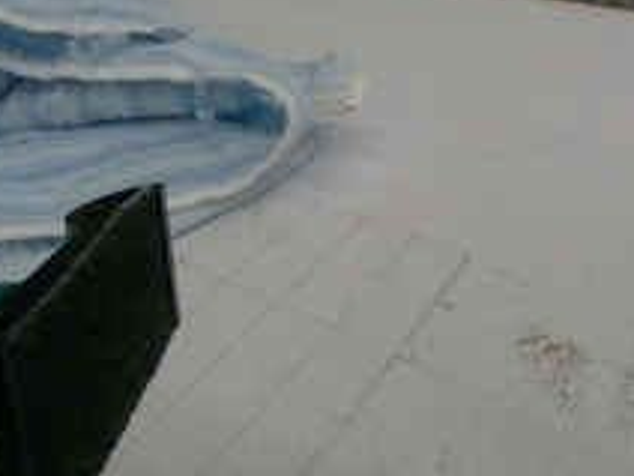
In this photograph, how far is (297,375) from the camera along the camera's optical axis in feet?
0.554

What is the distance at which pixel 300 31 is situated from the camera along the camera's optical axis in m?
0.373

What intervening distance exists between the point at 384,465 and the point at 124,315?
0.084 meters

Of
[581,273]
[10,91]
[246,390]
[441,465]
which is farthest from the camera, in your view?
[10,91]

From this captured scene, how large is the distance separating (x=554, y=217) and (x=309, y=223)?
0.273ft

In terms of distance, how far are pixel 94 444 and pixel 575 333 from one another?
135 millimetres

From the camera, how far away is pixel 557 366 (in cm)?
16.4

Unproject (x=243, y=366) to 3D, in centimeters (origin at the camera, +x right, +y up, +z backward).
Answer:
(-1.8, -3.3, -17.3)

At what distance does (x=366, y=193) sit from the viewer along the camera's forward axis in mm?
233

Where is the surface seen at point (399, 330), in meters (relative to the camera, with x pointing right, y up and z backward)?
(0.023, -0.025, -0.179)

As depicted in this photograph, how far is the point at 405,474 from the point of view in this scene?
0.145 m

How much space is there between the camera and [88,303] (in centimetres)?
7.6

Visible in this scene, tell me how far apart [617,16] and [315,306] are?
299mm

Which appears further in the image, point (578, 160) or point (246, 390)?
point (578, 160)

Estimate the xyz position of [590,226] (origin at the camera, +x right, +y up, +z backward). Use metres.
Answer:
(0.091, 0.004, -0.209)

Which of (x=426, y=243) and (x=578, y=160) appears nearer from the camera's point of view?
(x=426, y=243)

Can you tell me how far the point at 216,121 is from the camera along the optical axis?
0.262 meters

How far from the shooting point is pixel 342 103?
0.802 feet

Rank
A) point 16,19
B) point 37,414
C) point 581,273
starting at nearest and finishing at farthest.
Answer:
1. point 37,414
2. point 581,273
3. point 16,19

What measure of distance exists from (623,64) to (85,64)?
0.252 m

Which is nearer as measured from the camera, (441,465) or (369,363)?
(441,465)

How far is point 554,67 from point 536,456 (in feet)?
0.751

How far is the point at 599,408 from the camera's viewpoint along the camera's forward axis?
15.3cm
